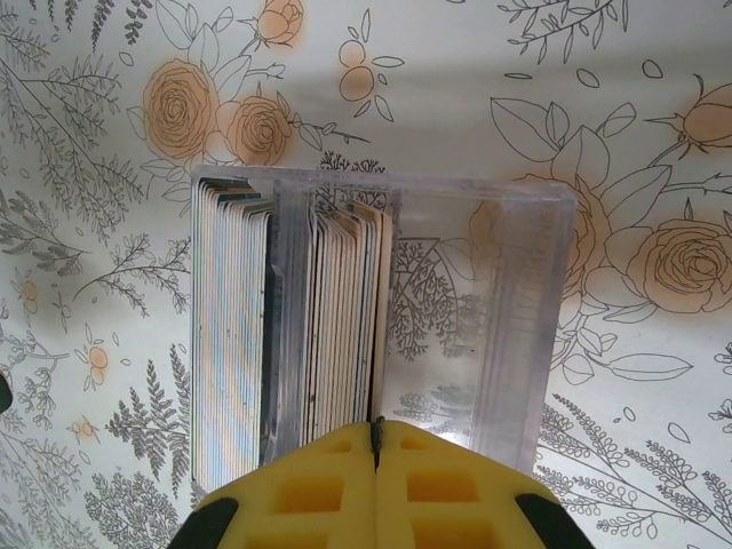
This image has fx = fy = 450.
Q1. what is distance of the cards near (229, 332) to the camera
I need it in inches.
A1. Close to 4.6 inches.

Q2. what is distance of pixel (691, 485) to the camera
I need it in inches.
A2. Close to 5.1 inches.

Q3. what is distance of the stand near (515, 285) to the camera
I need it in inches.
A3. Close to 5.5 inches.

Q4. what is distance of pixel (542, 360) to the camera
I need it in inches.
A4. Close to 5.5 inches.

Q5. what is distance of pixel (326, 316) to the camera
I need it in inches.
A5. Close to 4.1 inches.

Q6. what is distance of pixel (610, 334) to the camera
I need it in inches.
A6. Close to 5.2 inches.

